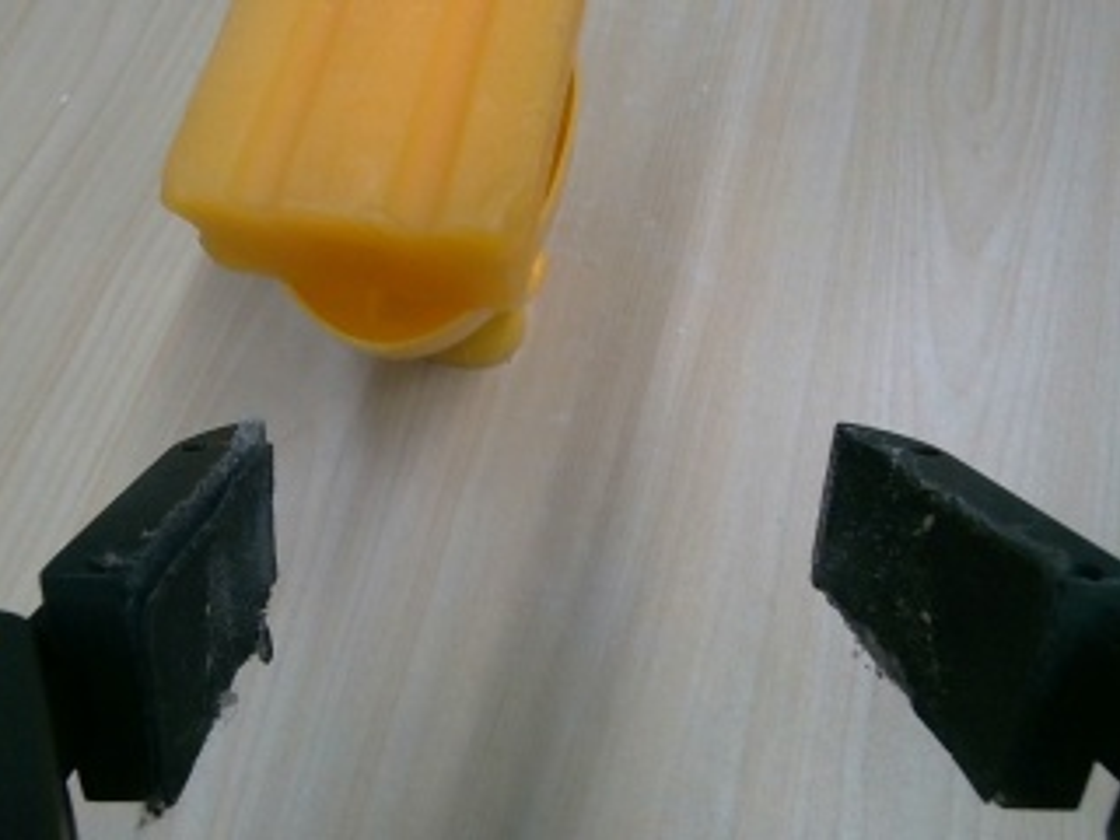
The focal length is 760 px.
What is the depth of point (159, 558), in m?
0.067
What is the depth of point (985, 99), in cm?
23.3
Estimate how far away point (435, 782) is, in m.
0.183
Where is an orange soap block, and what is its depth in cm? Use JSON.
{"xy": [369, 162], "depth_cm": 13.9}
